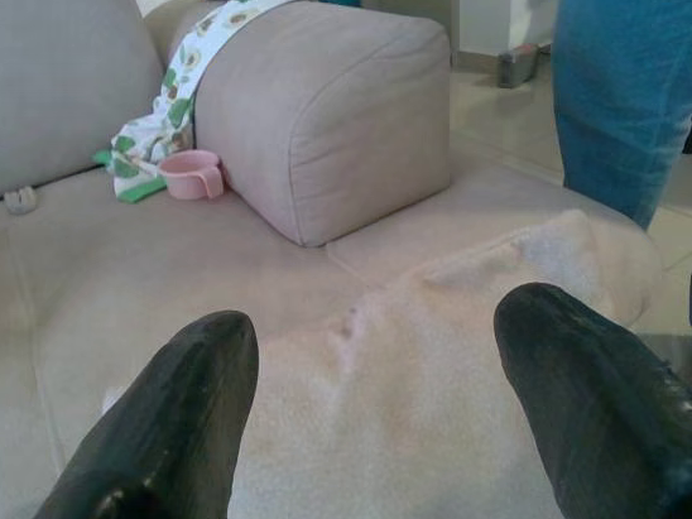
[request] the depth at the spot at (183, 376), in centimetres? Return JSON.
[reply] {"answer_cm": 7.1}
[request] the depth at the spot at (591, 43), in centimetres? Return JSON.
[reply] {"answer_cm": 66.7}
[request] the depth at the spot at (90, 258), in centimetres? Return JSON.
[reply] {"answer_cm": 55.4}
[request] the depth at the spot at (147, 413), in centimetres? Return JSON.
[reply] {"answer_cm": 6.3}
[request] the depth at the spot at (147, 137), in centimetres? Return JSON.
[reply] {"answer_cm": 73.4}
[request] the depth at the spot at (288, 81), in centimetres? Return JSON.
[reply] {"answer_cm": 50.4}
